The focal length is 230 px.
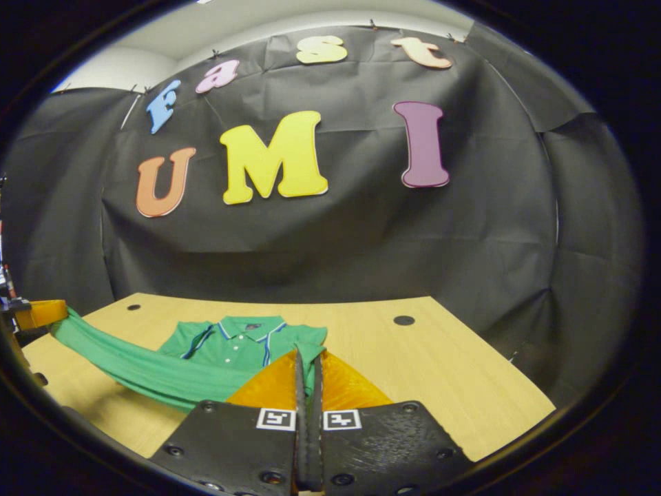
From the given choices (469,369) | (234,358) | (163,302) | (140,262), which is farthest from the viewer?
(140,262)

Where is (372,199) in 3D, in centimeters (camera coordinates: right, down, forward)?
(12.1, -15.5, 59.7)

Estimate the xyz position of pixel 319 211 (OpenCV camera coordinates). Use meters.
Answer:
(-0.031, -0.117, 0.616)

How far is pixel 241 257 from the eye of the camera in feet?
2.188

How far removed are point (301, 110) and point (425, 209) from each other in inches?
20.09

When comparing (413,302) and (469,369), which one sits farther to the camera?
(413,302)

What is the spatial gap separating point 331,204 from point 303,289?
31.2 centimetres

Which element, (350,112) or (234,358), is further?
(350,112)

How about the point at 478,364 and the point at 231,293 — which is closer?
the point at 478,364

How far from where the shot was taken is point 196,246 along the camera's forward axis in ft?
2.172

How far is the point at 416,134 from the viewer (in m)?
0.519

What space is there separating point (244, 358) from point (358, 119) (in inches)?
29.54

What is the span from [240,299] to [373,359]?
0.529 metres

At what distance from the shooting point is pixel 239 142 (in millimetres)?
603

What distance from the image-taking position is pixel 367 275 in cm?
66.0

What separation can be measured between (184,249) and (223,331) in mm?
415

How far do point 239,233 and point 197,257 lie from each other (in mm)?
203

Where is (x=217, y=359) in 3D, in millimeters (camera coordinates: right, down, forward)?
(-219, 250, 336)

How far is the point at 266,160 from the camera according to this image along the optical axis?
60.4cm

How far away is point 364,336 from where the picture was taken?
1.474ft

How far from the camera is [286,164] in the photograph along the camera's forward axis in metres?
0.599

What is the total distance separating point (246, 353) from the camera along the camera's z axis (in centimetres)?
36.9

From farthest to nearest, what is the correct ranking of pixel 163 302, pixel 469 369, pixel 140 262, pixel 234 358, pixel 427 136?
pixel 140 262, pixel 163 302, pixel 427 136, pixel 234 358, pixel 469 369
